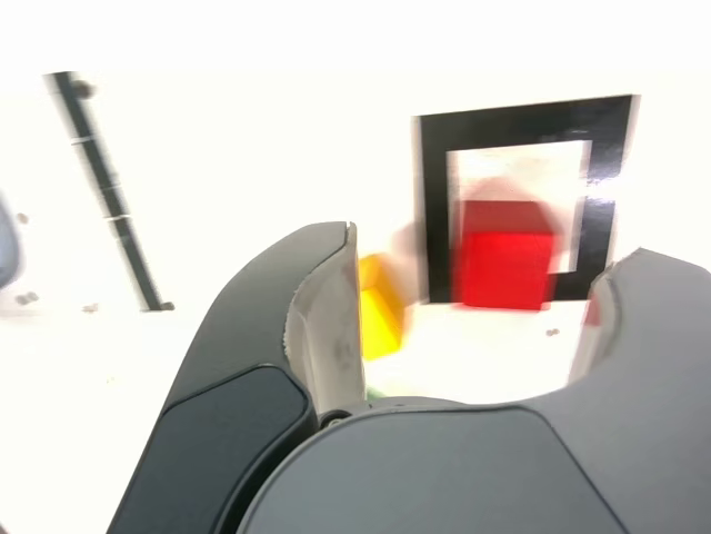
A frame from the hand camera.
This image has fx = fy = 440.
the spot at pixel [409, 221] camera range: 235 mm
line length the spot at pixel [546, 111] to the spot at pixel [370, 264]: 115 mm
the spot at pixel [282, 32] depth: 202 mm
camera depth of the spot at pixel [22, 50]: 225 mm
the spot at pixel [370, 264] depth value: 243 mm
deeper of the spot at pixel [120, 194] and the spot at pixel [546, 111]: the spot at pixel [120, 194]
